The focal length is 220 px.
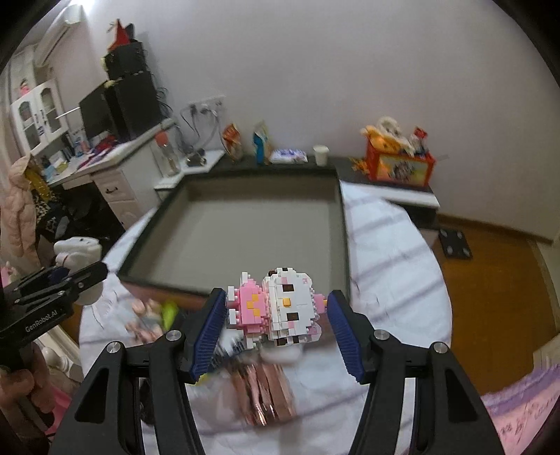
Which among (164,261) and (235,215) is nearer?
(164,261)

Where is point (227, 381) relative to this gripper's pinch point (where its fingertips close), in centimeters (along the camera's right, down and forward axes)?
(-4.3, 8.6, 2.6)

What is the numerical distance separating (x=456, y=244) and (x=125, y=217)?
2117 millimetres

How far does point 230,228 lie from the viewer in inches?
13.15

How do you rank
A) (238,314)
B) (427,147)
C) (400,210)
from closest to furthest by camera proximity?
(238,314)
(400,210)
(427,147)

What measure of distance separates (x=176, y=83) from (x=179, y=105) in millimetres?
158

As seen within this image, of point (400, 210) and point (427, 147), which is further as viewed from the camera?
point (427, 147)

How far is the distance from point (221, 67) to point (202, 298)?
120.2 cm

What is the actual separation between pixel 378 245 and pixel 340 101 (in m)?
0.967

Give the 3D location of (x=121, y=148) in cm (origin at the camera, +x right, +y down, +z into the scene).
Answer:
(-79.2, -47.0, 82.5)

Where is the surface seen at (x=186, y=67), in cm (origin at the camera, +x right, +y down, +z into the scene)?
(-51.4, -98.6, 85.9)

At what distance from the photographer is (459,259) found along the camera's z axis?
1.013m

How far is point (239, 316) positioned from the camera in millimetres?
98

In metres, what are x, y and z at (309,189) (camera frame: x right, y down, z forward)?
(0.057, -0.087, 0.360)

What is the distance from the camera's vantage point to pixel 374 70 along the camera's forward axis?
28.53 inches

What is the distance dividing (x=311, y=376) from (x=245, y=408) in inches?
2.87

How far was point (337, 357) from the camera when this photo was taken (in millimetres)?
191

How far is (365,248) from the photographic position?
0.281 m

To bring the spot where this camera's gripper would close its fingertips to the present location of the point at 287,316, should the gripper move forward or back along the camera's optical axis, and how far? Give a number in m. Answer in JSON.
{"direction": "back", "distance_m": 0.024}

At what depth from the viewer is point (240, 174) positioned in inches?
14.28

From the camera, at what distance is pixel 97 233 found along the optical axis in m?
1.433

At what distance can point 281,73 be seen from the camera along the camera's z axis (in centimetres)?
85.1

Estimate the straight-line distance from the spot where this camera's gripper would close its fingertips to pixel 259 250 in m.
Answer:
0.173

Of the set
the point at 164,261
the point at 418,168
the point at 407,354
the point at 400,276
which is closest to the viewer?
the point at 407,354

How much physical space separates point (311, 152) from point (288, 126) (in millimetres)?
200

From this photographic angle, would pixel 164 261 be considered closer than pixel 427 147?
Yes

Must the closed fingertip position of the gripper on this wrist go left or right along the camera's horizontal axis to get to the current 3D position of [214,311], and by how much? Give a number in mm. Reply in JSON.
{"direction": "left", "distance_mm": 29}
